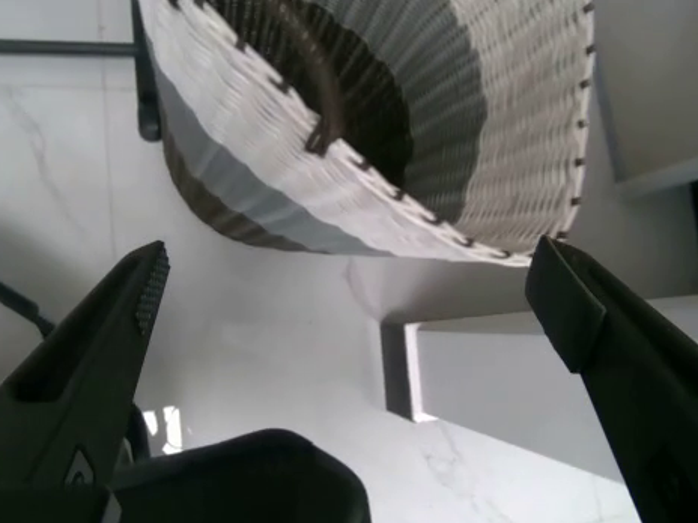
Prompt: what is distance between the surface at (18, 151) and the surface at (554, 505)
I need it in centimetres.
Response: 107.4

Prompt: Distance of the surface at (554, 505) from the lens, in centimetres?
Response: 91.7

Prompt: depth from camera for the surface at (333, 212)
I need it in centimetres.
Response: 44.2

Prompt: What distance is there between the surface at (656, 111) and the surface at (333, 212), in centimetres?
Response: 82.7

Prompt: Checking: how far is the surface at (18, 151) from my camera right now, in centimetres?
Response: 65.8

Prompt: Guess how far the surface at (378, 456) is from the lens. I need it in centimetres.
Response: 80.5

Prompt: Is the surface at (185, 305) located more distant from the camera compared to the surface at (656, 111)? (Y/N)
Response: N

